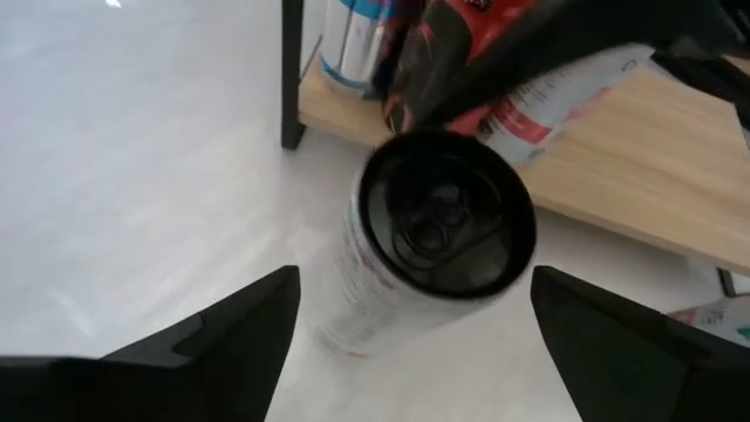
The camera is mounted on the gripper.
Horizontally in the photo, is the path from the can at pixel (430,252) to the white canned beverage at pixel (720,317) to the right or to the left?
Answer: right
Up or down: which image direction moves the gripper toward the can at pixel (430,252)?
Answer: up
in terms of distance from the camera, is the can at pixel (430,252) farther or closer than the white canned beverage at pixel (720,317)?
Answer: closer
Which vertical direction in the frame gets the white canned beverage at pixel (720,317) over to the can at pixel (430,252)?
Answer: up
